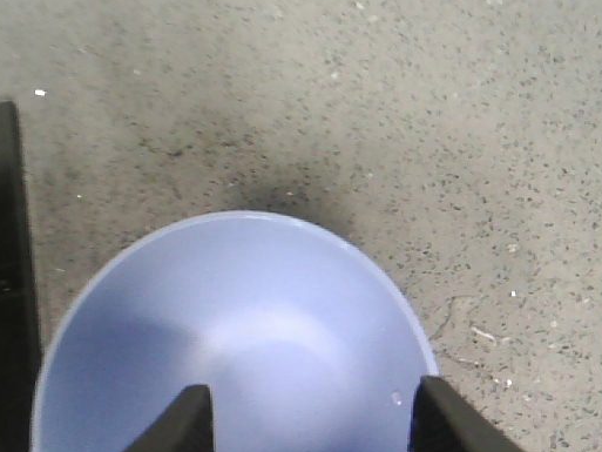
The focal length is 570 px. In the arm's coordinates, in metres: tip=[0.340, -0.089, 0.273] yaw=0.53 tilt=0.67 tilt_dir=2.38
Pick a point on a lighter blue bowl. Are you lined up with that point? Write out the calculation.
Lighter blue bowl: pixel (258, 307)
Where the gripper would land if lowered straight down: (386, 424)
Gap right in the image ≈ -0.059 m
Gap up in the image ≈ 0.057 m
Image right, in the arm's axes = (cos(yaw), sin(yaw)) = (cos(0.53), sin(0.53)) = (0.863, 0.506)
Image up, in the arm's axes = (-sin(yaw), cos(yaw)) = (-0.506, 0.863)
Move = gap right × image right + gap up × image up = -0.059 × (0.863, 0.506) + 0.057 × (-0.506, 0.863) = (-0.080, 0.019) m
Target = tip + move = (0.340, -0.089) + (-0.080, 0.019) = (0.260, -0.070) m
Length of the move = √((-0.080)² + 0.019²) = 0.082 m
Lined up (within 0.02 m)? 0.082 ≥ 0.02, so no
